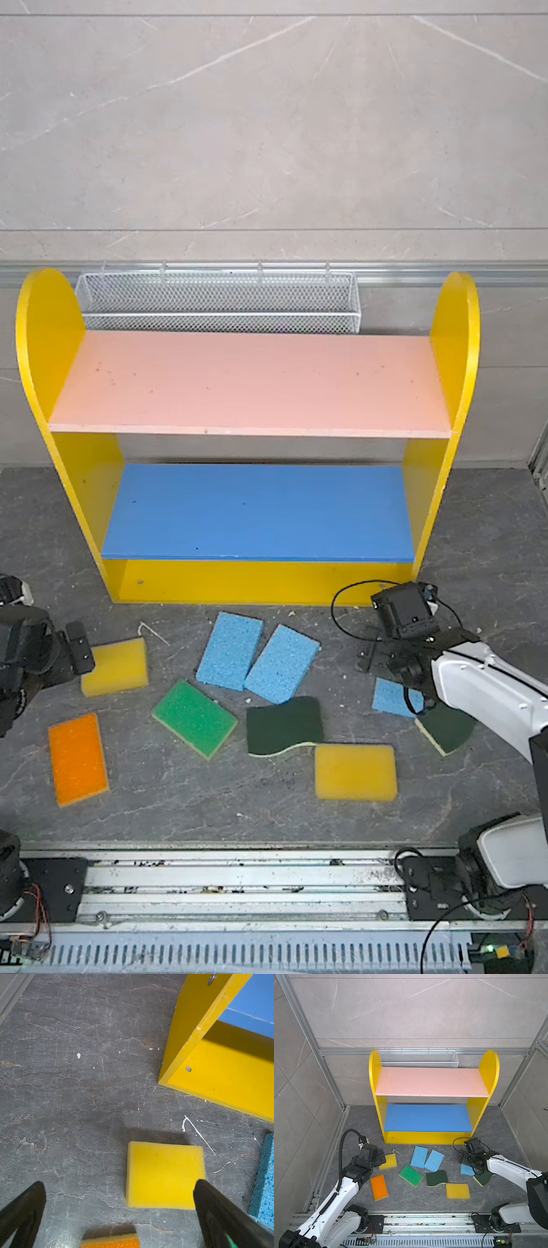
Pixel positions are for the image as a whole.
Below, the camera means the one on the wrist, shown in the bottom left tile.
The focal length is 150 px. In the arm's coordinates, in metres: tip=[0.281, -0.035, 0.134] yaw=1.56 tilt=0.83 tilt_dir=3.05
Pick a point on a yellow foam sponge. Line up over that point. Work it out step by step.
Yellow foam sponge: pixel (162, 1175)
Going straight down, the gripper lands at: (110, 1178)
Gap right in the picture ~ 0.063 m
Gap up in the picture ~ 0.005 m
Picture right, in the arm's axes = (cos(yaw), sin(yaw)) = (cos(1.56), sin(1.56)) = (0.011, 1.000)
Picture up, in the arm's axes = (-sin(yaw), cos(yaw)) = (-1.000, 0.011)
Move = gap right * picture right + gap up * picture up = 0.063 * (0.011, 1.000) + 0.005 * (-1.000, 0.011) = (-0.004, 0.063) m
Target = tip + move = (0.281, -0.035) + (-0.004, 0.063) = (0.277, 0.028) m
Distance to move = sqrt((-0.004)**2 + 0.063**2) = 0.063 m
Already lined up (within 0.02 m)? 0.063 >= 0.02, so no
